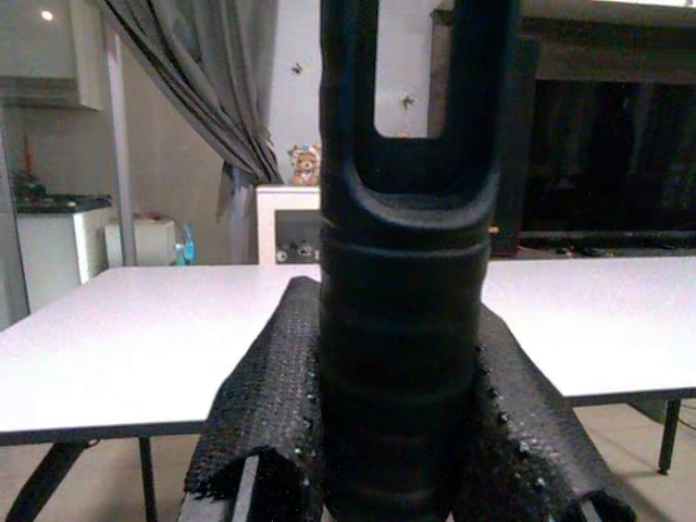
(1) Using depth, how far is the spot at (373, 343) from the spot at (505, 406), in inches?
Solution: 0.8 inches
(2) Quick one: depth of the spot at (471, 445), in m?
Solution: 0.064 metres
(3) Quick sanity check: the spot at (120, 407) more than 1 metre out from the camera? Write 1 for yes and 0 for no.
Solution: 0
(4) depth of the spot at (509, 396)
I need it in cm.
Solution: 6.1 centimetres
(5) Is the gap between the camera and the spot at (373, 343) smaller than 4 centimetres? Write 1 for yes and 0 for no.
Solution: 0
